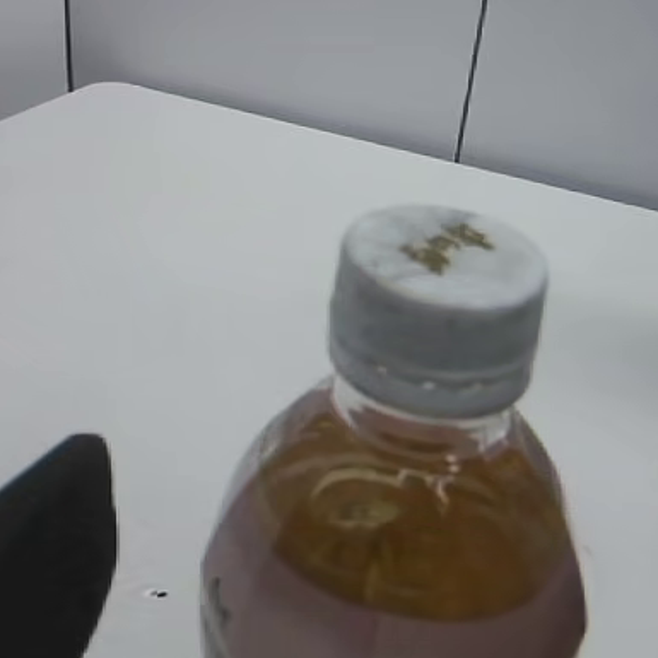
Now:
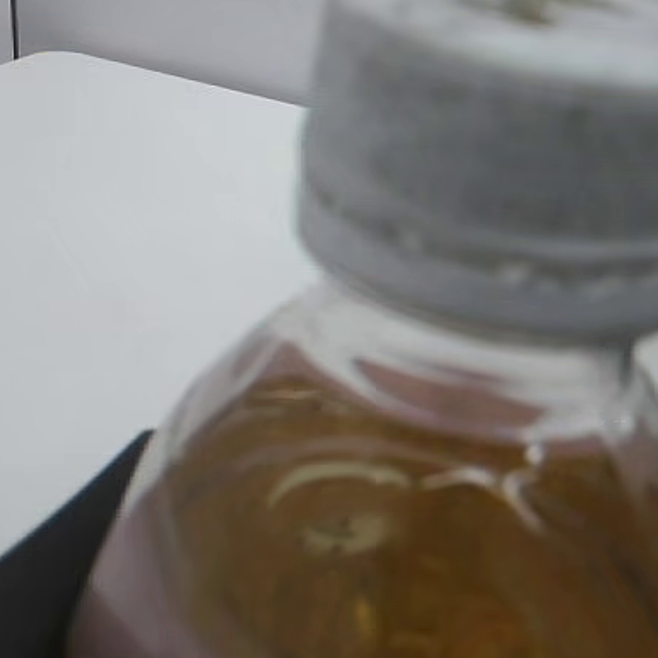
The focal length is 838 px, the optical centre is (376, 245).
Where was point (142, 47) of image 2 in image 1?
[187, 76]
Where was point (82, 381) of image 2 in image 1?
[145, 388]
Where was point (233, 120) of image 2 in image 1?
[269, 145]
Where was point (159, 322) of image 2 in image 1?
[208, 336]
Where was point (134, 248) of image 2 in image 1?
[184, 269]
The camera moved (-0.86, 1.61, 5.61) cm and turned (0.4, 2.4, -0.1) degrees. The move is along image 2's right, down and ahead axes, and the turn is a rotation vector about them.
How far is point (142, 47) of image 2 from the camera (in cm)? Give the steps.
Match in image 1: (187, 76)
Lens distortion: small
Without the rotation = (187, 76) rotated by (-0.4, -2.4, 0.1) degrees = (150, 80)
Disparity in y = 80 - 47 = 33 px
Pixels from centre = 80 - 245 = -165 px
Depth = (focal length · move down - pixels from centre · move ahead) / disparity = (838 · 1.61 - (-165) · 5.61) / 33 = (1349.18 - (-925.65)) / 33 = 2274.83 / 33 = 68.9 cm
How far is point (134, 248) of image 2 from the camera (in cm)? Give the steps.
Match in image 1: (184, 269)
Lens distortion: small
Without the rotation = (184, 269) rotated by (-0.4, -2.4, 0.1) degrees = (147, 275)
Disparity in y = 275 - 248 = 27 px
Pixels from centre = 275 - 245 = 30 px
Depth = (focal length · move down - pixels from centre · move ahead) / disparity = (838 · 1.61 - 30 · 5.61) / 27 = (1349.18 - 168.3) / 27 = 1180.88 / 27 = 43.7 cm
